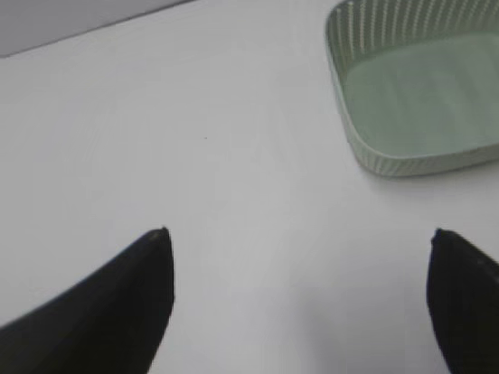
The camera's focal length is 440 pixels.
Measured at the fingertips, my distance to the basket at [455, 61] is 37.5 centimeters.
